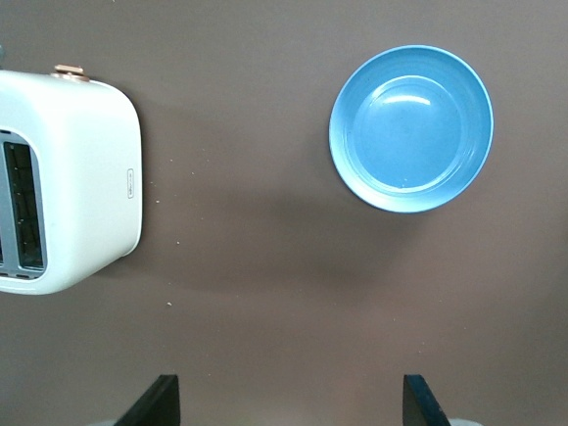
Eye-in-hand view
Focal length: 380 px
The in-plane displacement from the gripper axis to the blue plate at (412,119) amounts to 13cm right and 18cm up.
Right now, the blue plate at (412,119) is 40cm from the gripper tips.
